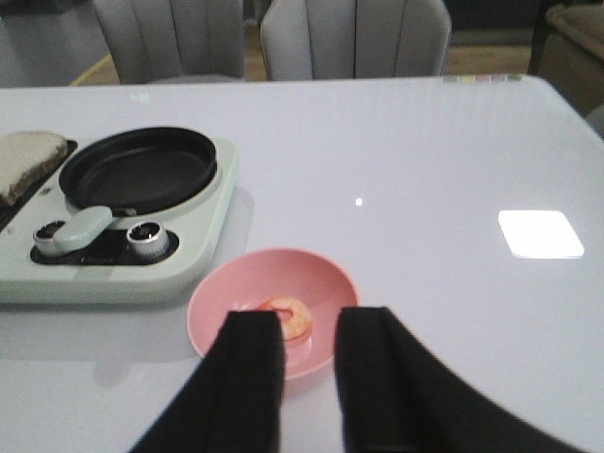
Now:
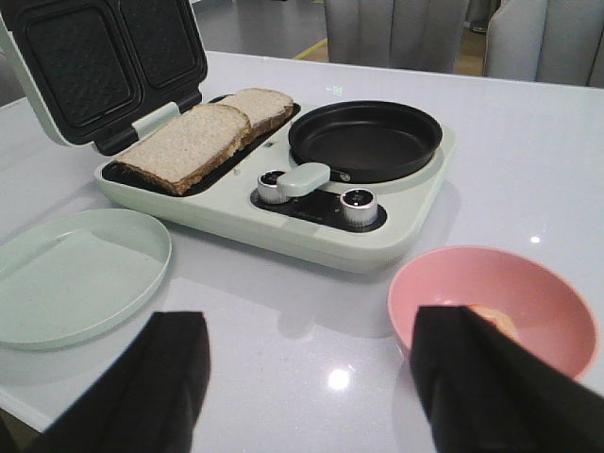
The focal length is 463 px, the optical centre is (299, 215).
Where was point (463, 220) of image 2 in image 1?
[258, 222]
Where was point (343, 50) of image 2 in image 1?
[131, 63]
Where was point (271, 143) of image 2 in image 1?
[48, 189]
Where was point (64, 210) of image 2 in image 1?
out of view
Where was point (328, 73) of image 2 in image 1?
[111, 97]
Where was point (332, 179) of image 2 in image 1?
[119, 216]
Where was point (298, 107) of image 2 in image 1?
[74, 143]
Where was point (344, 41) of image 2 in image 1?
[130, 54]
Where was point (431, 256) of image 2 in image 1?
[223, 268]
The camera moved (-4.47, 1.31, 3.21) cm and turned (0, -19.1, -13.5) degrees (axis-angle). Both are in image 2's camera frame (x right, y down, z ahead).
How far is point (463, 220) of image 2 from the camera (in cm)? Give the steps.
Same point in image 1: (258, 222)
Lens distortion: small
Without the rotation = (258, 222) rotated by (0, 19.1, 13.5) degrees = (413, 231)
Parallax in x = 413 - 463 = -50 px
Pixels from centre = 413 - 299 = 114 px
Depth = (focal length * move right - pixels from centre * move ahead) / parallax = (463 * (-4.47) - 114 * 3.21) / (-50) = (-2069.61 - 365.94) / (-50) = -2435.55 / (-50) = 48.7 cm
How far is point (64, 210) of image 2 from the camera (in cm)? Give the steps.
Same point in image 1: out of view, so can't triangulate
Estimated depth: about 56.0 cm
